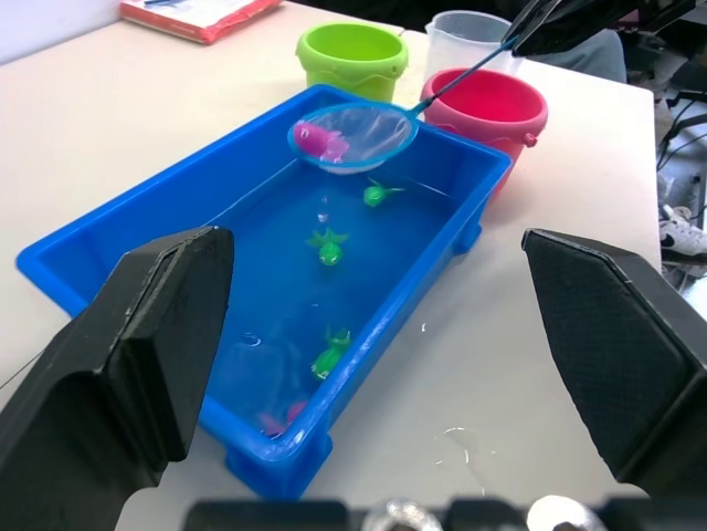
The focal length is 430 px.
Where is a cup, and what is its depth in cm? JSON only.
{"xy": [339, 49], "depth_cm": 50.7}
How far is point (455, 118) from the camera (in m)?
0.356
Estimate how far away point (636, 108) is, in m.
0.608
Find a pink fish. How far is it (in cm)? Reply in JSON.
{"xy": [325, 144], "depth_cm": 27.5}
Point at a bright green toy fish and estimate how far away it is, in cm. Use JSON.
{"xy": [329, 249], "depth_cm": 32.4}
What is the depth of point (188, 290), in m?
0.069
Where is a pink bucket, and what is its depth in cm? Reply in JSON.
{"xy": [494, 110], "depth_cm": 42.7}
